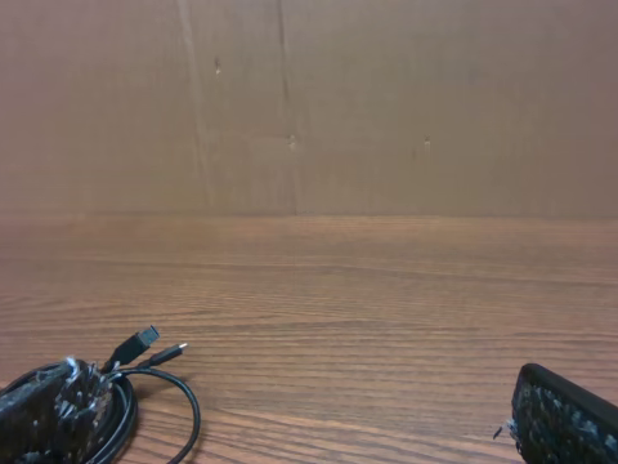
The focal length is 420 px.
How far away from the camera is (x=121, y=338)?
412 mm

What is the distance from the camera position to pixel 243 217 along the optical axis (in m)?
0.665

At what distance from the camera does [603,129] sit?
522 millimetres

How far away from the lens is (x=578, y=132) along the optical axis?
0.528m

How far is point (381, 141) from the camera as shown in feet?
1.918

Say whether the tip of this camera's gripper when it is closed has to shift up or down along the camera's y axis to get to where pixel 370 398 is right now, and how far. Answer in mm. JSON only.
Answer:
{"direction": "down", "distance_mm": 93}

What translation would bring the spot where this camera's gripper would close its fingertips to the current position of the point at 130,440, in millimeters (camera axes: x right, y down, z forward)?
(-130, 117, 209)

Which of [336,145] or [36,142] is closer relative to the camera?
[336,145]

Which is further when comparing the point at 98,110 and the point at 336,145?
the point at 98,110

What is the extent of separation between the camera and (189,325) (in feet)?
1.386

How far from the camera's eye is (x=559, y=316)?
1.271 ft

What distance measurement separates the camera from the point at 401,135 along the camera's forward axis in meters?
0.577

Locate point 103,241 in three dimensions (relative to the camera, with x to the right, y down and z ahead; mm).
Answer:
(-307, 14, 624)

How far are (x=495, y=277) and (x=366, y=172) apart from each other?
237 millimetres

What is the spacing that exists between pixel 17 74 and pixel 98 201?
0.229 m

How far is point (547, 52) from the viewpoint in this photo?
499mm

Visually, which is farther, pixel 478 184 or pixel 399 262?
pixel 478 184

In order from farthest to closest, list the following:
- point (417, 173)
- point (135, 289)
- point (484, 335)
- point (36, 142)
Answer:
1. point (36, 142)
2. point (417, 173)
3. point (135, 289)
4. point (484, 335)

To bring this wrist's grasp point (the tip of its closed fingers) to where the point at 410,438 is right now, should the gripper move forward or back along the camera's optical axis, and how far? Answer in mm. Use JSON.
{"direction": "forward", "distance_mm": 191}

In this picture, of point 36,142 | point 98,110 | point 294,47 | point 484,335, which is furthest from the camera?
point 36,142

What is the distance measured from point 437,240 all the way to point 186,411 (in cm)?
36.7

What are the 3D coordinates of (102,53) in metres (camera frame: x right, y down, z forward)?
(-0.305, -0.264, 0.613)

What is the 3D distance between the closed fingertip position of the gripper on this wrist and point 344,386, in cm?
25.6

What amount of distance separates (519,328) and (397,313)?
111 mm

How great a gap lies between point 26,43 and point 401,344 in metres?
0.690

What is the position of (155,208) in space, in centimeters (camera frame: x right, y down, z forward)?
(-26.0, -4.0, 70.7)

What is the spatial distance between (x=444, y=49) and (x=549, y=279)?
0.993 feet
